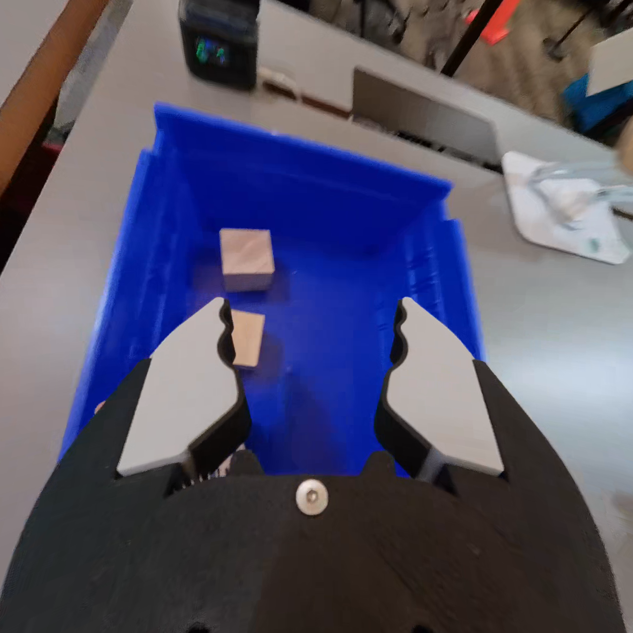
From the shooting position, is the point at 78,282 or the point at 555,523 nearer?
the point at 555,523

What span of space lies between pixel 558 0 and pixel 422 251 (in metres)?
4.800

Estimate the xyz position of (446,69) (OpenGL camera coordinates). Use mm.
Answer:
(782, 1484, -1597)

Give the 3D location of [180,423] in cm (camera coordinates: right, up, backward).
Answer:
(-3.4, -2.7, -6.7)

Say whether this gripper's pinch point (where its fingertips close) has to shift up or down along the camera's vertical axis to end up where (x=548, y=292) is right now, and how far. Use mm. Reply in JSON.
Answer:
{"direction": "up", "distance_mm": 24}

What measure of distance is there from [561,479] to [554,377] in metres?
0.358

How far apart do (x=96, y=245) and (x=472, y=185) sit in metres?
0.458

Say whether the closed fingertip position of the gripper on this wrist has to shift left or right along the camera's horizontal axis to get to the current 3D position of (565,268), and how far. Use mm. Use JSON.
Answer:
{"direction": "right", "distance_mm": 367}

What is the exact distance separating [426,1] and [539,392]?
299.2cm

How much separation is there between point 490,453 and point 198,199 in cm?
24.3

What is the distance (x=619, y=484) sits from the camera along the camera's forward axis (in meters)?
0.303

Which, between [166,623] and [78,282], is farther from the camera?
[78,282]

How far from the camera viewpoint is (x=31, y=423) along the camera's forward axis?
17.8 centimetres

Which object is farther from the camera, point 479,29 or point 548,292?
point 479,29

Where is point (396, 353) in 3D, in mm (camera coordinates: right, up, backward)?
(31, -14, -103)

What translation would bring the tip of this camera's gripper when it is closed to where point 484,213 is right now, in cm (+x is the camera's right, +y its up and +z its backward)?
(23.7, 13.5, -22.9)

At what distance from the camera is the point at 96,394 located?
114mm

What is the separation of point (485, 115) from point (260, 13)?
37.8 cm

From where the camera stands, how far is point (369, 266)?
0.948 feet

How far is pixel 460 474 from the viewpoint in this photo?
0.188ft

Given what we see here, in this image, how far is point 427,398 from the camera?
0.243ft

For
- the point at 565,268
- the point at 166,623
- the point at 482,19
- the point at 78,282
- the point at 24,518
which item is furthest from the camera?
the point at 482,19

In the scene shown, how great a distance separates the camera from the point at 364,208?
0.759ft

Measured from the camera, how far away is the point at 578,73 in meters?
2.358

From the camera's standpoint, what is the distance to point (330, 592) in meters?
0.040

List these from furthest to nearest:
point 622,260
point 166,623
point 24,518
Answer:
point 622,260, point 24,518, point 166,623

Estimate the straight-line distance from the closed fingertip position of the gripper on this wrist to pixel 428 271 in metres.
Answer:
0.124
